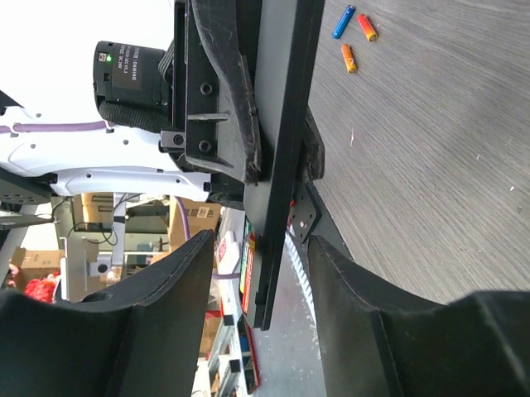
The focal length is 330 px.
Prompt: How far does the orange battery at pixel (346,50) sit from the gripper fingertips?
1. 337 millimetres 2. 715 millimetres
Response: 1

